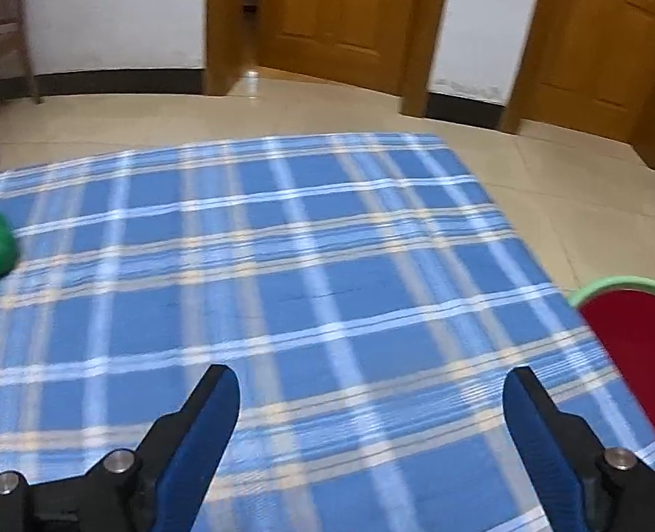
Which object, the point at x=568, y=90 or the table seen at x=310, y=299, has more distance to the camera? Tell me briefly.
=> The point at x=568, y=90, by depth.
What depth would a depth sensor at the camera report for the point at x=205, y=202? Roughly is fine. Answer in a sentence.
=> I'd say 36 cm.
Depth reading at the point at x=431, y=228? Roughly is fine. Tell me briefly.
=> Roughly 36 cm.
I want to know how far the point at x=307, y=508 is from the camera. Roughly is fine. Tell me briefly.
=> 19 cm, roughly.
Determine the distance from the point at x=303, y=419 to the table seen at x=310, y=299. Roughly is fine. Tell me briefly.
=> Roughly 9 cm in a straight line.
